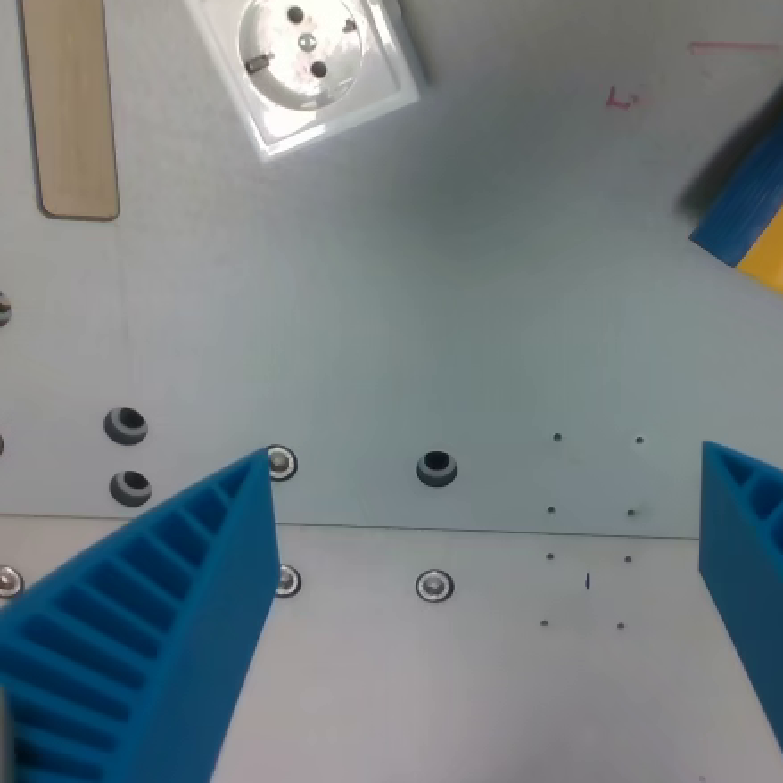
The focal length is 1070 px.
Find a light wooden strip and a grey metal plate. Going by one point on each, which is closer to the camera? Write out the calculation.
Light wooden strip: pixel (74, 81), depth ≈ 51.3 cm
Grey metal plate: pixel (489, 295), depth ≈ 56.6 cm
Depths: 51.3 < 56.6
Closer to the camera: light wooden strip
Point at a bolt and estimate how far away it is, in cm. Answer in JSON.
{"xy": [436, 469], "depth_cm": 61.5}
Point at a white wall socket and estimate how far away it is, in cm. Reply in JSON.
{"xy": [305, 41], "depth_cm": 47.1}
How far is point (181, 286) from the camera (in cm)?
56.0
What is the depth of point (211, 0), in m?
0.460
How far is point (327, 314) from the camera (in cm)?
56.9
